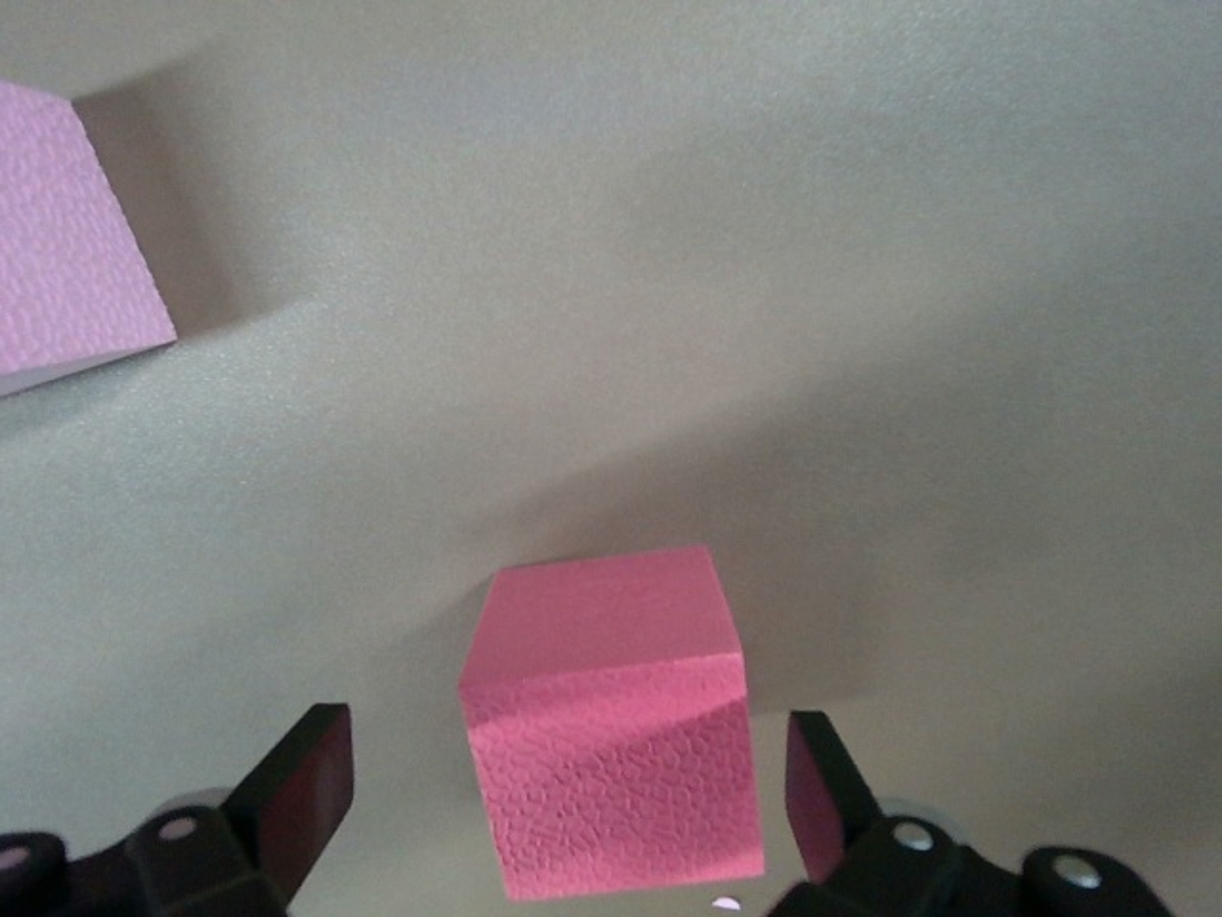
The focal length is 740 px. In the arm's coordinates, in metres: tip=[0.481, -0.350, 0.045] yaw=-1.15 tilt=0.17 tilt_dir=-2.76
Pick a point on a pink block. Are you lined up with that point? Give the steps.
Pink block: pixel (604, 679)
Spot straight below the gripper: (570, 746)
Gap right in the picture ≈ 0.008 m
Gap up in the picture ≈ 0.020 m
Picture right, in the arm's axes = (cos(yaw), sin(yaw)) = (cos(-1.15), sin(-1.15)) = (0.408, -0.913)
Picture up, in the arm's axes = (-sin(yaw), cos(yaw)) = (0.913, 0.408)
Move = gap right × picture right + gap up × picture up = 0.008 × (0.408, -0.913) + 0.020 × (0.913, 0.408) = (0.022, 0.001) m
Target = tip + move = (0.481, -0.350) + (0.022, 0.001) = (0.503, -0.349) m
Length of the move = √(0.022² + 0.001²) = 0.022 m
Lined up (within 0.02 m)? 0.022 ≥ 0.02, so no
